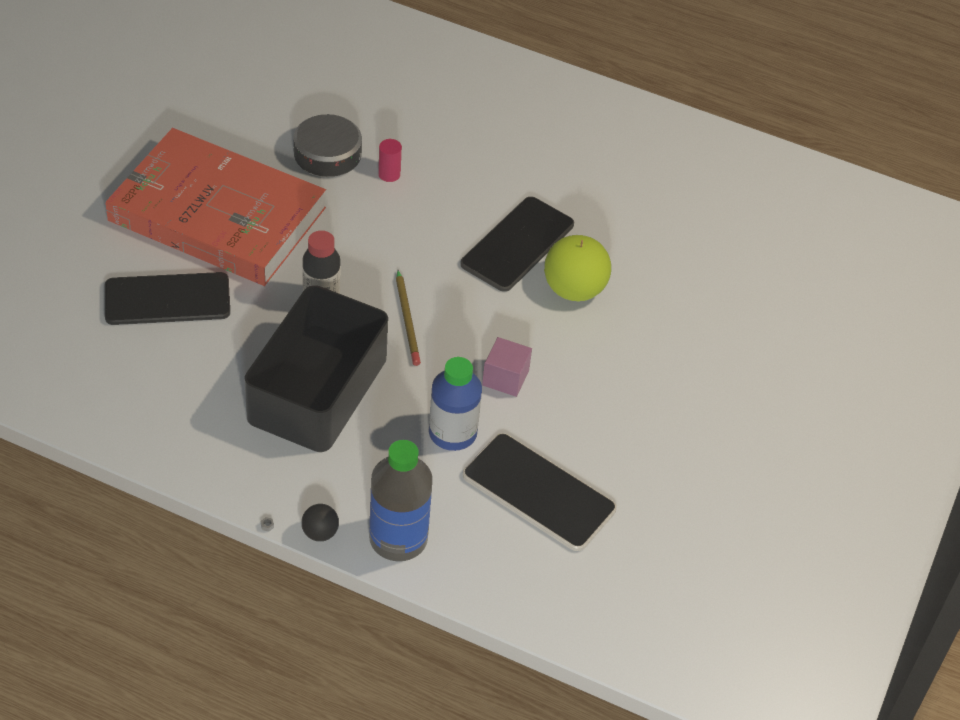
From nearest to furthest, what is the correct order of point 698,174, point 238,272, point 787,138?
point 238,272
point 698,174
point 787,138

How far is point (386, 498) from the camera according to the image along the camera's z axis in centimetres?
183.4

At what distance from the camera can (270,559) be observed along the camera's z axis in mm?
2660

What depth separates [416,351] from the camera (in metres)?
2.087

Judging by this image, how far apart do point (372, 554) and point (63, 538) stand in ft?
2.934

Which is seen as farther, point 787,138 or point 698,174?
point 787,138

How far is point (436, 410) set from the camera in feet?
6.468

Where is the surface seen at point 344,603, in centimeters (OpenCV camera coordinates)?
(-19.5, 35.0, 262.1)

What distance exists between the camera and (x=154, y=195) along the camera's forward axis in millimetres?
2185

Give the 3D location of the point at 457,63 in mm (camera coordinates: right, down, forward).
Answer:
(-30, -394, 2421)

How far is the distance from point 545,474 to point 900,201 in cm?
65.0

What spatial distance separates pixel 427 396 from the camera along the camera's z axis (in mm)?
2057

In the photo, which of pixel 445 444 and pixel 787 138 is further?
pixel 787 138

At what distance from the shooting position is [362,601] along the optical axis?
8.612 feet

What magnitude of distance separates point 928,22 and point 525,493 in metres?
1.955

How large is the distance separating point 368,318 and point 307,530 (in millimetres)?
281

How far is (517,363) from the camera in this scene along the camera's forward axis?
6.700 ft
